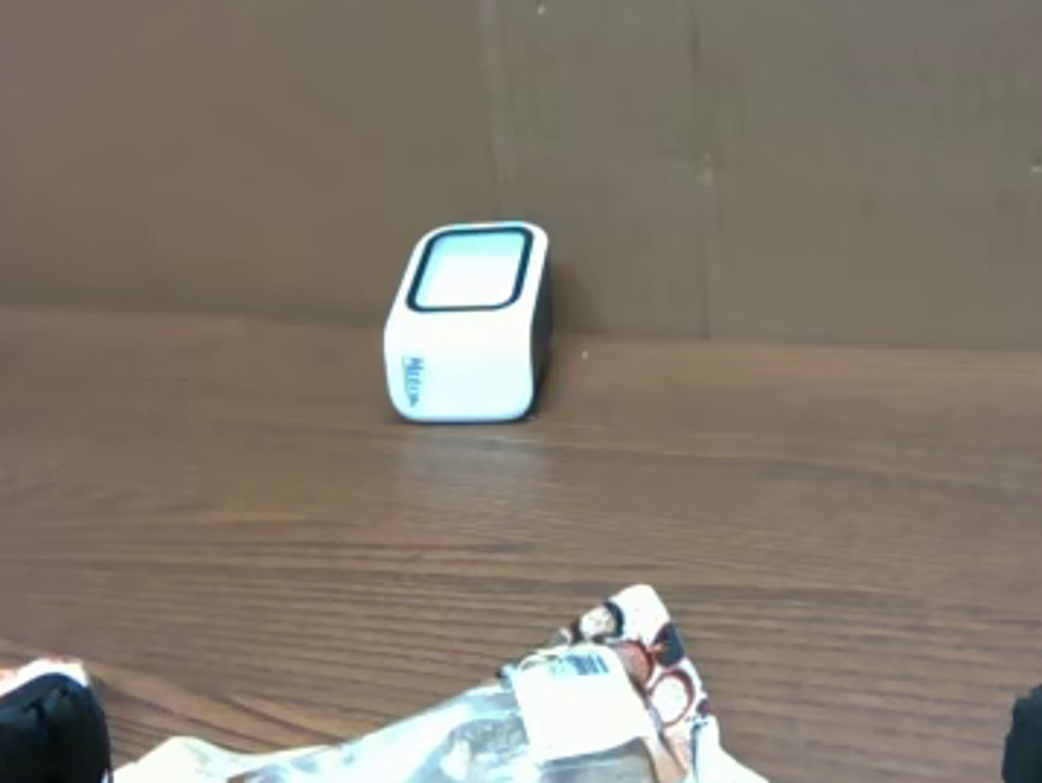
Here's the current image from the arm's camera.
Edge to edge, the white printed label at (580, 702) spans 4 centimeters.
